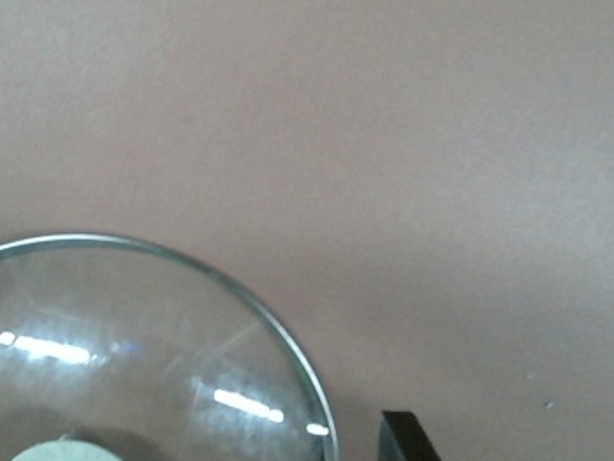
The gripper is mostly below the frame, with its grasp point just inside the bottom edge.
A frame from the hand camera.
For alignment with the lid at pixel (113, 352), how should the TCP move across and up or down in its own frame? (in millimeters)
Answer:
left by 41 mm, down by 28 mm
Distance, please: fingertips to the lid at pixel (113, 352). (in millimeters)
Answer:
162 mm
